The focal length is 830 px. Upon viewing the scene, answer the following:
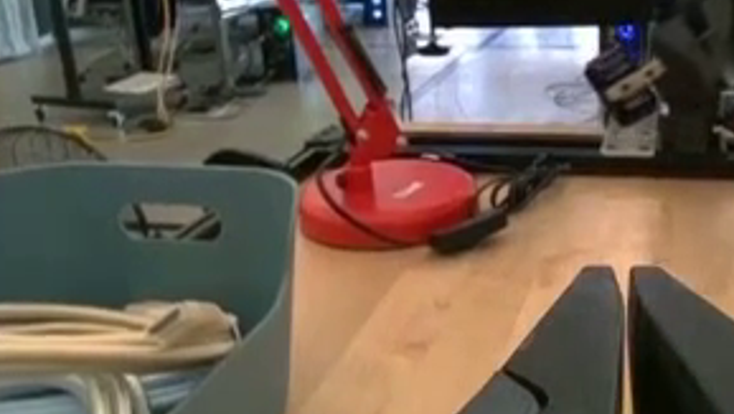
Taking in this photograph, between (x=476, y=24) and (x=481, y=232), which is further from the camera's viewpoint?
(x=476, y=24)

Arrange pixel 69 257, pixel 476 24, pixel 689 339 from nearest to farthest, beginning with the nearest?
pixel 689 339
pixel 69 257
pixel 476 24

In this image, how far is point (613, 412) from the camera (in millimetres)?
66

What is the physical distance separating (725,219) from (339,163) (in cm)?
31.9

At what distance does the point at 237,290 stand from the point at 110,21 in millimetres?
4697

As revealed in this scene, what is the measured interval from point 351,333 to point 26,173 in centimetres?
19.8

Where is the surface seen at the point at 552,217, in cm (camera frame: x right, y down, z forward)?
(15.2, 0.9, 66.3)

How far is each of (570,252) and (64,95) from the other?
411.3cm

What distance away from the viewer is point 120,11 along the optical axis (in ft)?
14.68

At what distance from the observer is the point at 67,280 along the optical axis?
1.531 ft

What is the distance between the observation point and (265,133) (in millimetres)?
3837

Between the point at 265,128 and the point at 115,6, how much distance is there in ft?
4.24

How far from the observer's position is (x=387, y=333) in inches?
20.28

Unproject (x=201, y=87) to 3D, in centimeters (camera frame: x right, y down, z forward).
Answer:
(-81.4, -61.5, 441.9)

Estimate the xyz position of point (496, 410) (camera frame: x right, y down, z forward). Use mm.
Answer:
(11, 17, 68)

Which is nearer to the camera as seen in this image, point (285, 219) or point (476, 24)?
point (285, 219)

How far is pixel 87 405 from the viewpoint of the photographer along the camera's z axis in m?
0.35

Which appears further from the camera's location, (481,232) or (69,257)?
(481,232)

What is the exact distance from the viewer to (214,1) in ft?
13.98

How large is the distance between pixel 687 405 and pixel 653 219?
1.962ft

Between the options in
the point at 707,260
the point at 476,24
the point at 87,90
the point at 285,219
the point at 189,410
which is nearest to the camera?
the point at 189,410

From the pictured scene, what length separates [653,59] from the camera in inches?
21.73

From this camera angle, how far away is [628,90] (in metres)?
0.56
